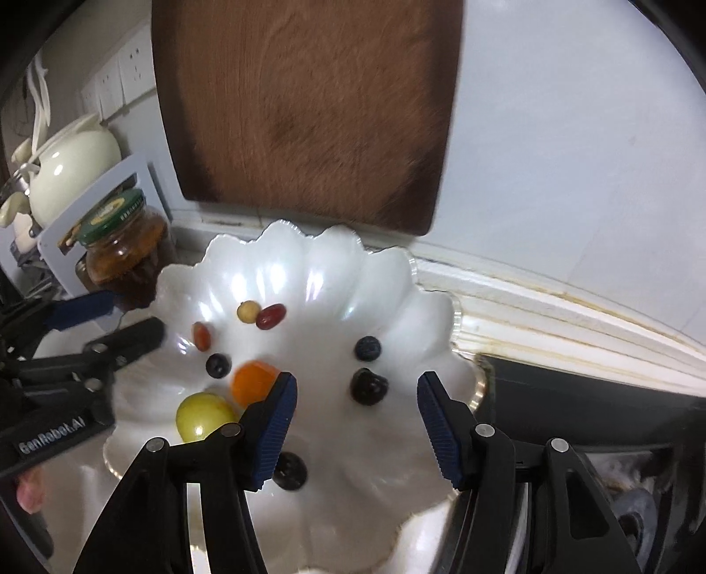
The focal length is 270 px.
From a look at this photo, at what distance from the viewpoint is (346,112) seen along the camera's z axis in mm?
146

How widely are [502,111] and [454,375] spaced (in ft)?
0.62

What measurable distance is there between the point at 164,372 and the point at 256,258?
143 mm

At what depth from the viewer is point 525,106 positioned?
0.12 metres

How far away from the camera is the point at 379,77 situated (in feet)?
0.40

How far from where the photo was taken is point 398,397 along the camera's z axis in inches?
7.84

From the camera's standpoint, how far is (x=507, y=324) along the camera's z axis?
25.9 cm

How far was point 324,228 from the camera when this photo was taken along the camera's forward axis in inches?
10.30

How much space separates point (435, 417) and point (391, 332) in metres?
0.14

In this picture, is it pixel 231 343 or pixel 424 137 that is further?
pixel 231 343

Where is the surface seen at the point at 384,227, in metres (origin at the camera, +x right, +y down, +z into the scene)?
(0.022, -0.059, 0.204)

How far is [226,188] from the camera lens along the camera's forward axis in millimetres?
224

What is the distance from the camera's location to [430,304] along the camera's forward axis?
205 mm

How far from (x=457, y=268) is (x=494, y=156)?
118 mm

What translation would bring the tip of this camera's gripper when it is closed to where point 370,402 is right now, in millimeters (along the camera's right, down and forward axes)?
(9, 38, 66)

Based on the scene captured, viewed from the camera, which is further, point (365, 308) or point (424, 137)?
point (365, 308)

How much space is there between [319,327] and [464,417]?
18.7 centimetres

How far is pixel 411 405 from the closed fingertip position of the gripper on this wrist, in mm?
81

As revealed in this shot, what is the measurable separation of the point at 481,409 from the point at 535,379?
71 mm

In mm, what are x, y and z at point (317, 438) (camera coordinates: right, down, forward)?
(-30, 103, 188)

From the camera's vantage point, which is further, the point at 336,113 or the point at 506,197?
the point at 506,197

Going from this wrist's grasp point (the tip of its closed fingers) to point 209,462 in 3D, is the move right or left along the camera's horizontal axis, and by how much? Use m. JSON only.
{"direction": "left", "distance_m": 0.042}

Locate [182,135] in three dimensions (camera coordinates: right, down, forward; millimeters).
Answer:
(-169, -163, 186)

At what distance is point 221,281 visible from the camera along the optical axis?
24.5cm

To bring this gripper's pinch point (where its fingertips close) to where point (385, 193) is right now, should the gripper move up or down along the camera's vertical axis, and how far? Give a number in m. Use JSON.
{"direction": "up", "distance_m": 0.115}
